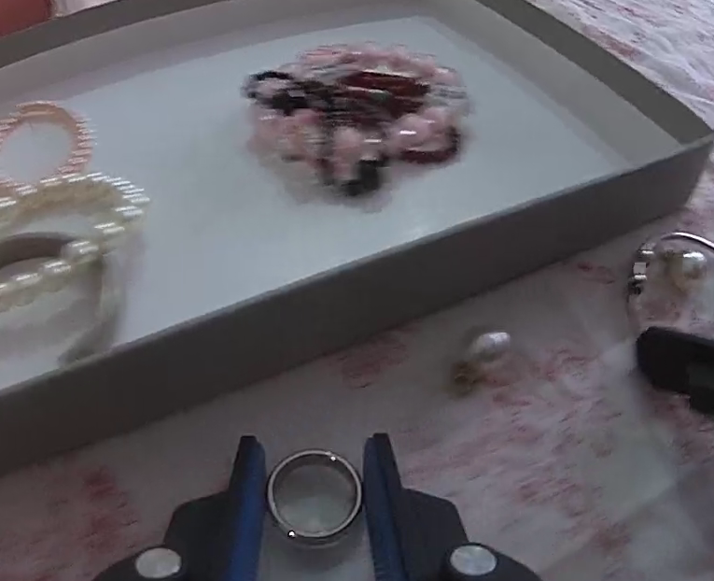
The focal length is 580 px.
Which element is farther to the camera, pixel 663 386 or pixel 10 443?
pixel 663 386

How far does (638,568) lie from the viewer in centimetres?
11.4

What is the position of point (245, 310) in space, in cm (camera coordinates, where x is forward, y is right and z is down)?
(11.7, -2.3, 0.4)

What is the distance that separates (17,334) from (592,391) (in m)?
0.165

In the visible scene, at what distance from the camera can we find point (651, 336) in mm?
142

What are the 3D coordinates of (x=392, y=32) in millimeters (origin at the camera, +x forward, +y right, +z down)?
(275, 20, -133)

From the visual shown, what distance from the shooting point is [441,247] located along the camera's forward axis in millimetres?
134

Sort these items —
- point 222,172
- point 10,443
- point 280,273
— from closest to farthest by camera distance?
point 10,443 → point 280,273 → point 222,172

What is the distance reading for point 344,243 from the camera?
17.6 centimetres

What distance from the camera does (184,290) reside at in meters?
0.162

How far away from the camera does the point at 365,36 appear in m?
0.270

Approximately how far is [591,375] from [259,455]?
0.093 metres

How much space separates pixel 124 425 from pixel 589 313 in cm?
13.4

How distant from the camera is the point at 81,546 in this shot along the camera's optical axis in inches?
4.43

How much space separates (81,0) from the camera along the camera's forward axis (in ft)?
3.582

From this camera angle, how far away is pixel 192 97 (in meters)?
0.229

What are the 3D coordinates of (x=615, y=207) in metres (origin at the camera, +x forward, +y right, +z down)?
(0.165, 0.081, -0.026)

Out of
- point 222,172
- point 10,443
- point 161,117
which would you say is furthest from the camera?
point 161,117

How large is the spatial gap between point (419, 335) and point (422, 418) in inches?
1.00

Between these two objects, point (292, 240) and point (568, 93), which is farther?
point (568, 93)

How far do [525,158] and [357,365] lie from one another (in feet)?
0.370

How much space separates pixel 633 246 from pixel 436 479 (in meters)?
0.112

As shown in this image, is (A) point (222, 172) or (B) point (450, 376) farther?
(A) point (222, 172)
